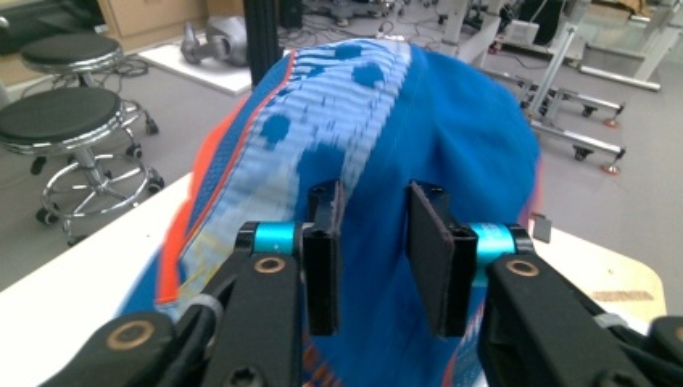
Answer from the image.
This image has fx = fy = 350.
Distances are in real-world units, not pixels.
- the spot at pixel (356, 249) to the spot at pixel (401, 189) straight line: 2.5 cm.
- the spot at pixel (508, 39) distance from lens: 283.6 cm.
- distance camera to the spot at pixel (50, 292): 35.0 cm.
